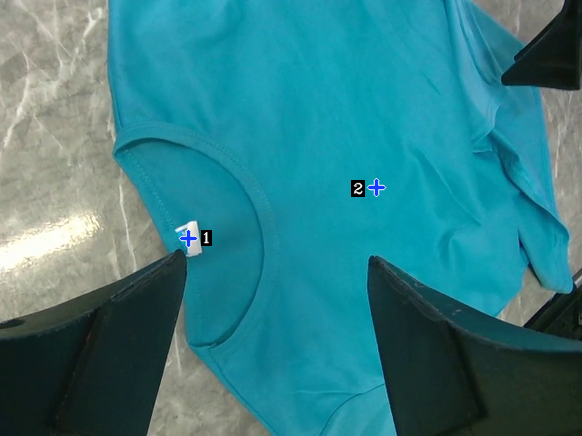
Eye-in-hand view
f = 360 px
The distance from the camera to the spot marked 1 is 27.6 cm.
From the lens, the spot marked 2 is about 35.8 cm away.
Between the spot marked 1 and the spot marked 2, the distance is 19.0 cm.
